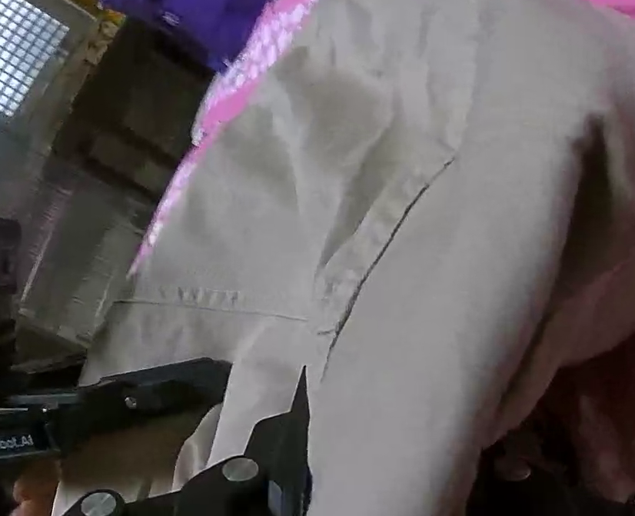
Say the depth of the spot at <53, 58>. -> approximately 83in
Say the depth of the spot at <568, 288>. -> approximately 3in
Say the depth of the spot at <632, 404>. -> approximately 5in
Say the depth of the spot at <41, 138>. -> approximately 87in
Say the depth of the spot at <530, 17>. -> approximately 4in
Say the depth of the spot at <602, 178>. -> approximately 3in
